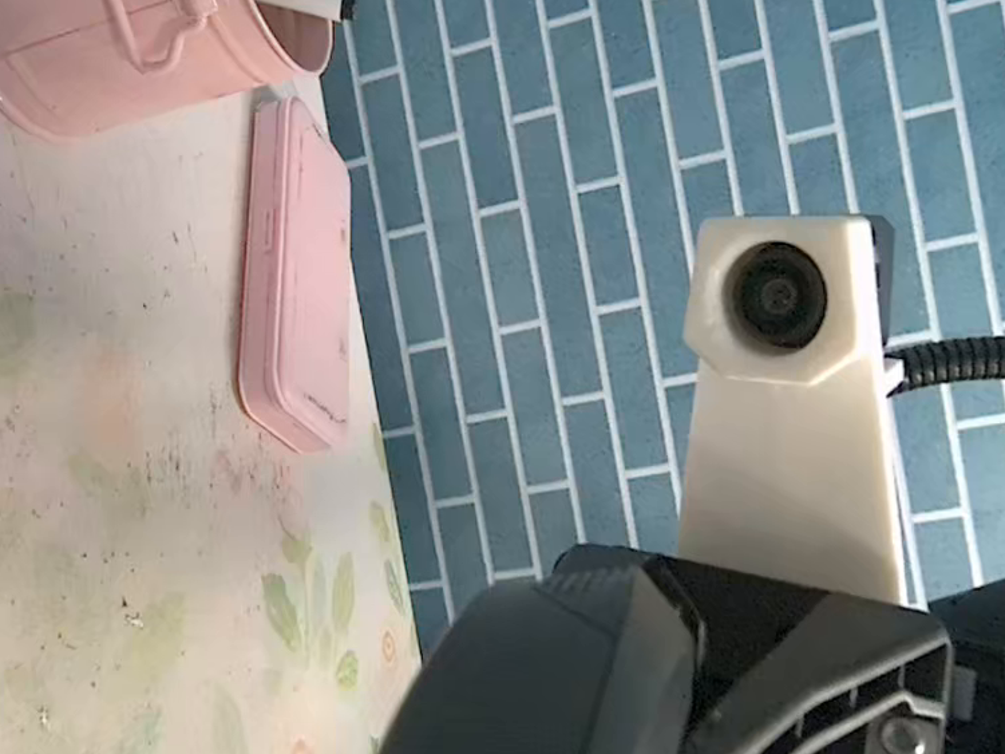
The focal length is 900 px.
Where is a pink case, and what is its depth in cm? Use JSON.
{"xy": [292, 359], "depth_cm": 48.5}
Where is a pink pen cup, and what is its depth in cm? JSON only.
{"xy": [105, 19], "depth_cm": 31.5}
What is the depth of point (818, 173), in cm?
65.9
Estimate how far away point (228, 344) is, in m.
0.479
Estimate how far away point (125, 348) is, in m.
0.396
